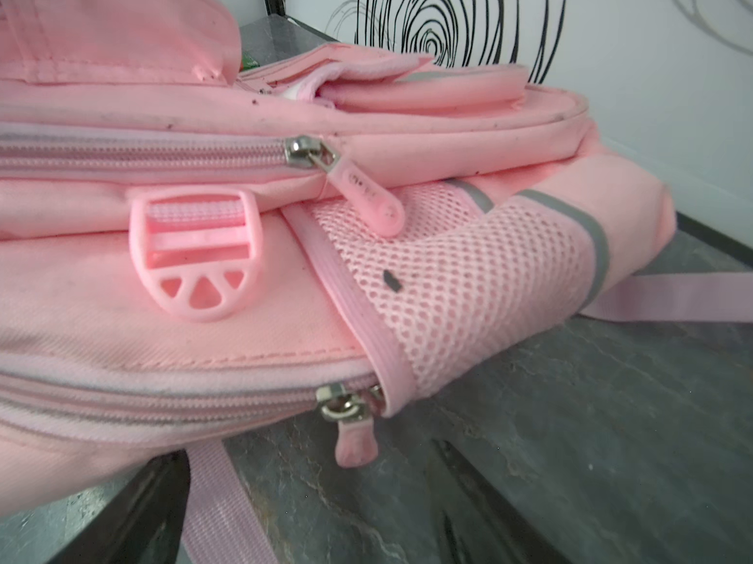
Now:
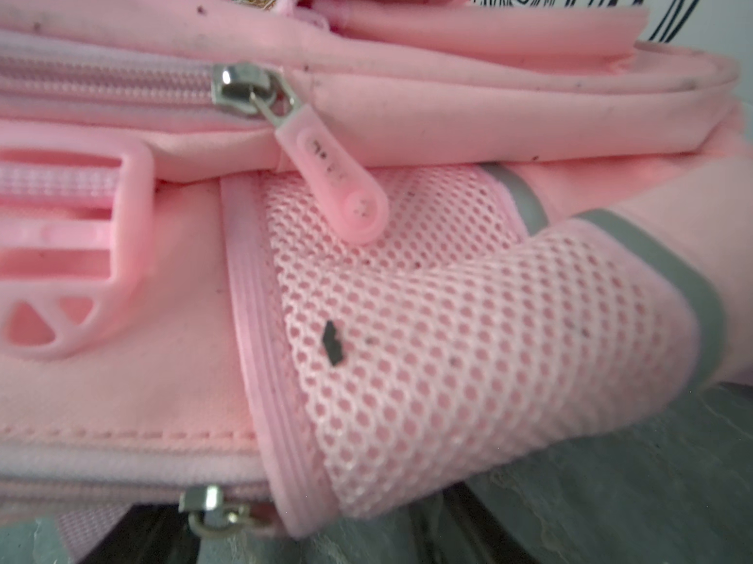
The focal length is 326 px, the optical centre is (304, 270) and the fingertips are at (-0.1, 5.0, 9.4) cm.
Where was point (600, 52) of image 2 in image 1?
[504, 98]
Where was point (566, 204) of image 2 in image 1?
[503, 195]
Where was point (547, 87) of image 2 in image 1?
[477, 129]
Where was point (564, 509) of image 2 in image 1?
[520, 443]
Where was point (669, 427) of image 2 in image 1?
[579, 369]
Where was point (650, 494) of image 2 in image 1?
[573, 419]
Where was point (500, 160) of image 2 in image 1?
[455, 176]
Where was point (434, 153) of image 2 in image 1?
[416, 176]
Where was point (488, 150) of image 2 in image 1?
[449, 170]
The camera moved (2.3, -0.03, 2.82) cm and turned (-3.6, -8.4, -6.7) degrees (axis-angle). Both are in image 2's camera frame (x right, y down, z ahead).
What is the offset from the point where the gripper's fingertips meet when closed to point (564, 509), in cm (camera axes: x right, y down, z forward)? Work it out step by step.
In image 1: (520, 443)
Lens distortion: small
Corrected for the turn = (520, 443) rotated by (3.6, 8.4, 6.7) degrees = (564, 463)
Disparity in y = 463 − 509 = -46 px
Pixels from centre = 463 − 270 = 193 px
Depth = (focal length × move down − pixels from centre × move ahead) / disparity = (326 × (-0.03) − 193 × 2.82) / (-46) = (-9.78 − 544.26) / (-46) = -554.04 / (-46) = 12.0 cm
Right of the camera ≈ 9.6 cm
Down from the camera ≈ 8.3 cm
Offset = (right, down, depth) − fingertips = (9.6, 8.3, 12.0) − (-0.1, 5.0, 9.4) = (9.7, 3.3, 2.6) cm
Between the fingers? no
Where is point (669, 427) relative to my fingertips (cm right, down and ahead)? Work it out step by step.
In image 1: (579, 369)
Lens distortion: small
Corrected for the turn = (579, 369) rotated by (3.6, 8.4, 6.7) degrees = (650, 398)
Disparity in y = 398 − 427 = -29 px
Pixels from centre = 398 − 270 = 128 px
Depth = (focal length × move down − pixels from centre × move ahead) / disparity = (326 × (-0.03) − 128 × 2.82) / (-29) = (-9.78 − 360.96) / (-29) = -370.74 / (-29) = 12.8 cm
Right of the camera ≈ 14.4 cm
Down from the camera ≈ 5.8 cm
Offset = (right, down, depth) − fingertips = (14.4, 5.8, 12.8) − (-0.1, 5.0, 9.4) = (14.5, 0.8, 3.4) cm
Between the fingers? no
